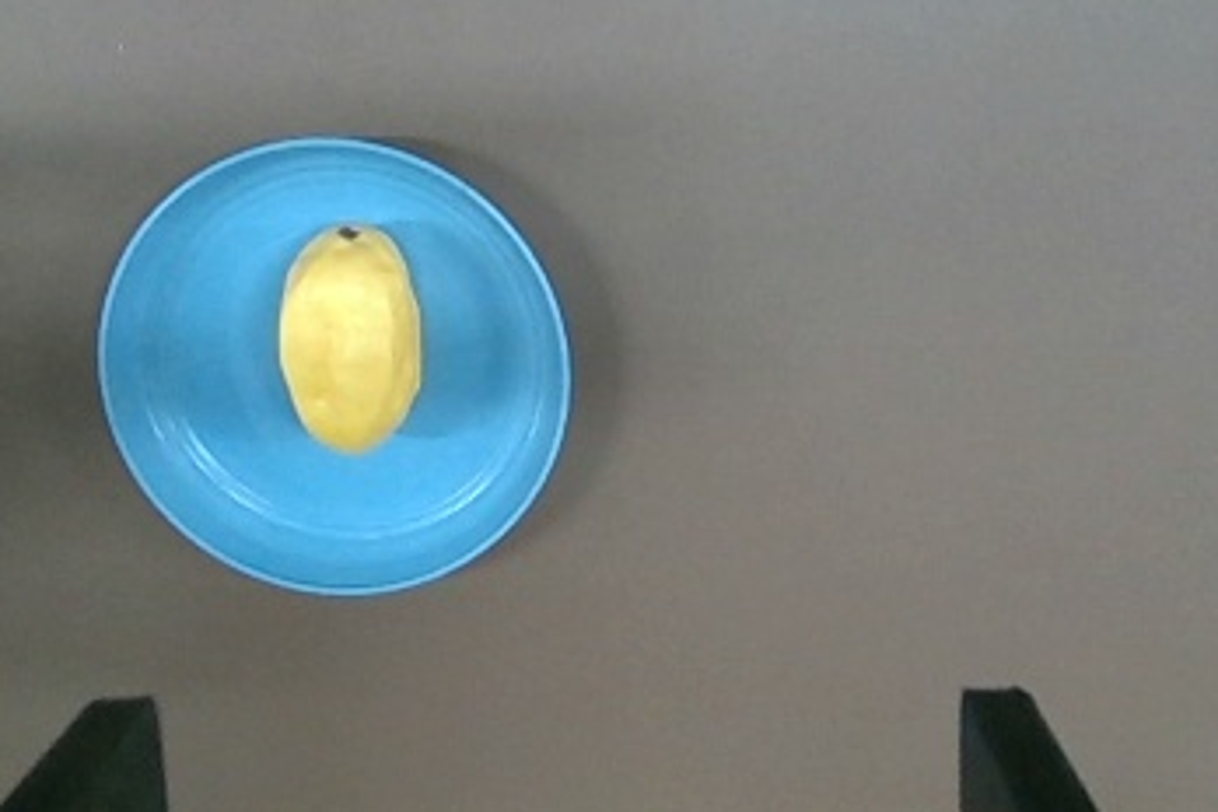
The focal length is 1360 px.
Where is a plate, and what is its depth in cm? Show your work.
Pixel: (288, 512)
Endpoints: (103, 365), (568, 365)
Size in the image = 568 - 103 = 465 px
Physical size ~ 19.6 cm
Depth = focal length * physical size / size in the image = 1360 * 19.6 / 465 = 57.3 cm
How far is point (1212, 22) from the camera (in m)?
0.547
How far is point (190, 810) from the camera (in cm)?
62.5
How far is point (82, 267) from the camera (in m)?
0.580
